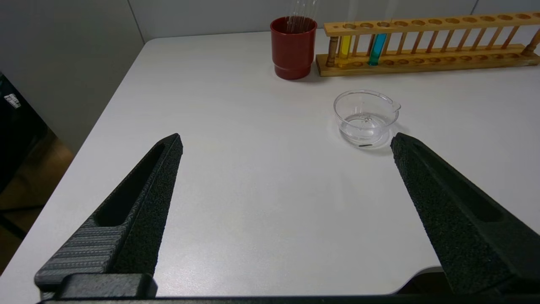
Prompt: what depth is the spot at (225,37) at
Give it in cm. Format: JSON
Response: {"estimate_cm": 63.1}

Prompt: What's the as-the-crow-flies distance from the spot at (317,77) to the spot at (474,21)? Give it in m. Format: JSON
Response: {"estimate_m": 0.273}

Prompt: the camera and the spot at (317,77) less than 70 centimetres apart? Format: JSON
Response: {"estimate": true}

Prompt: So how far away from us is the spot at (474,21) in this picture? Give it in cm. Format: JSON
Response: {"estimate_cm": 45.0}

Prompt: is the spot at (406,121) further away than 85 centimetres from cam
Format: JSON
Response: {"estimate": false}

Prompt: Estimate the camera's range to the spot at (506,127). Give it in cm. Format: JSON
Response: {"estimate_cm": 39.3}

